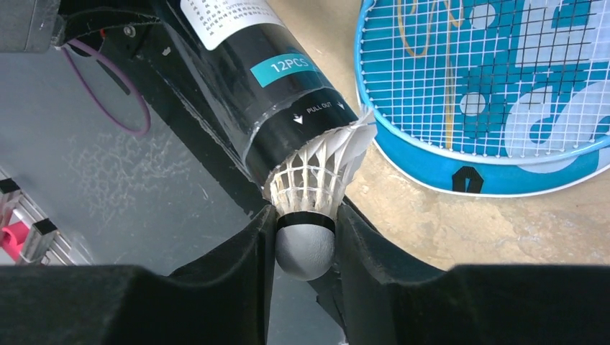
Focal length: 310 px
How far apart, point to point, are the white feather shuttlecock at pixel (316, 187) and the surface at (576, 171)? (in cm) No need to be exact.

The distance is about 25 cm.

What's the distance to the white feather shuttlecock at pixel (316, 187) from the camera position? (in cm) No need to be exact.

The depth is 14 cm.

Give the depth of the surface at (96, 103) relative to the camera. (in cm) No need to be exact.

The surface at (96, 103) sits about 45 cm away.

